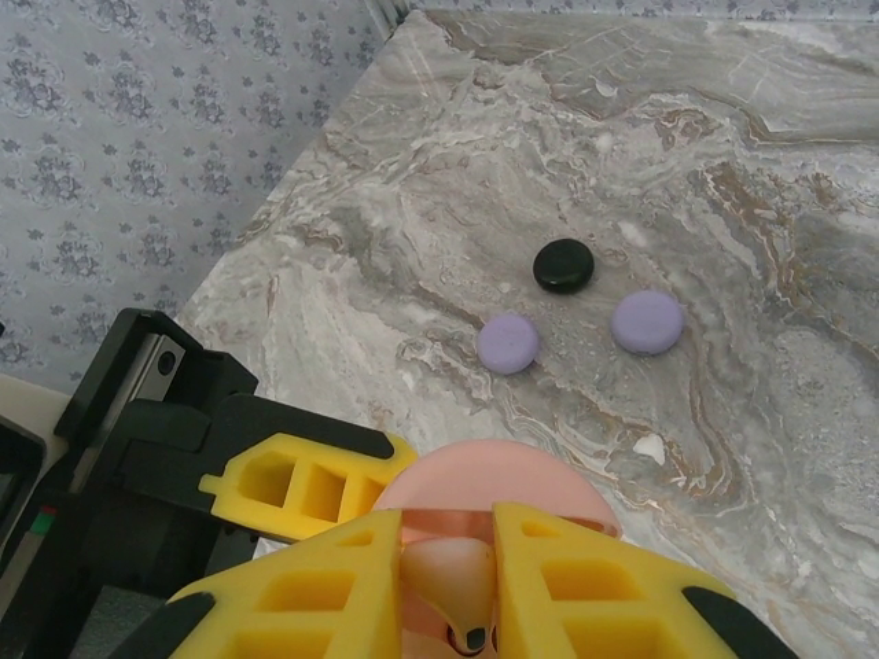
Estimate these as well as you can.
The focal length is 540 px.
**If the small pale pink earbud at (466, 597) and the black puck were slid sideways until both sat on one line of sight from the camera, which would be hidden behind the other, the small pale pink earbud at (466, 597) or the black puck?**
The black puck

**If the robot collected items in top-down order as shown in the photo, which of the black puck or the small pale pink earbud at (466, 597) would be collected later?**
The small pale pink earbud

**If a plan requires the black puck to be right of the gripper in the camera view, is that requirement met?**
Yes

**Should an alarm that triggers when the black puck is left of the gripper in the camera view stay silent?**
Yes

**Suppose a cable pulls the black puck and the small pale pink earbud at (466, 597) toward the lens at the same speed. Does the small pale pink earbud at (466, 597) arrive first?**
Yes

